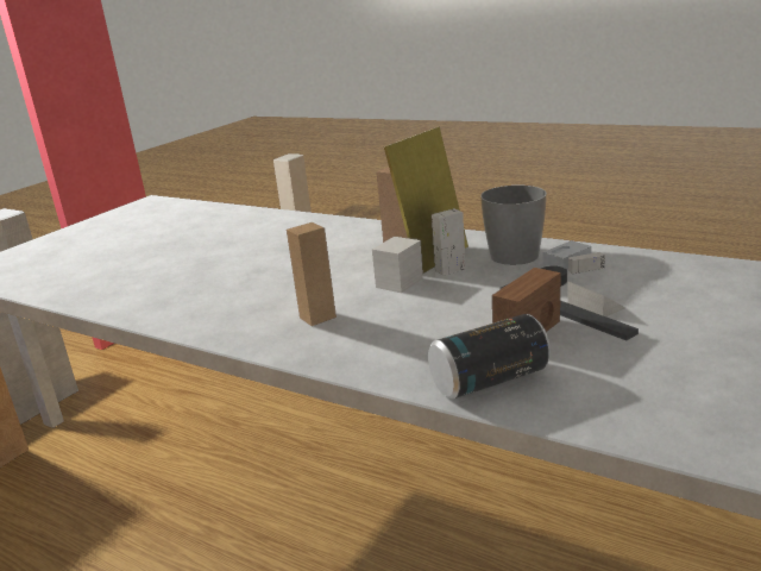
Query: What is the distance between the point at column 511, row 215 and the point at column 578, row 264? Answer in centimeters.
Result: 12.1
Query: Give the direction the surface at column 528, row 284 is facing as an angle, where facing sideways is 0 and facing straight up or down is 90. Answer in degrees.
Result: 90
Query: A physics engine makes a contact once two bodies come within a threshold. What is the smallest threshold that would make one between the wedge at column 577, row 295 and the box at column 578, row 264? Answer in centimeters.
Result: 7.1
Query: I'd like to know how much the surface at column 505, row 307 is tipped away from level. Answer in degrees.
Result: 90
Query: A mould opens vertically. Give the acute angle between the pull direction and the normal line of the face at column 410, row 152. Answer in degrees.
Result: 77
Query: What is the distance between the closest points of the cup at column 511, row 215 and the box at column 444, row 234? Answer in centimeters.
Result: 4.1
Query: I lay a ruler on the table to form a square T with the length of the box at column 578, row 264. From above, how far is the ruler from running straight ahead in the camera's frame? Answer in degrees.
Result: 13
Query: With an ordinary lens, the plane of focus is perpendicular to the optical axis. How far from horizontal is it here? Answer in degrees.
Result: 67
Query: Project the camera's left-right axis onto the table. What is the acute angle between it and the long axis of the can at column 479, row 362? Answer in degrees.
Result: 24
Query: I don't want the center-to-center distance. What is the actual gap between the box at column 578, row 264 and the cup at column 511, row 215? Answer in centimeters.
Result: 6.0
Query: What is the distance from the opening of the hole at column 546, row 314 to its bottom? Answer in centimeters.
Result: 0.7
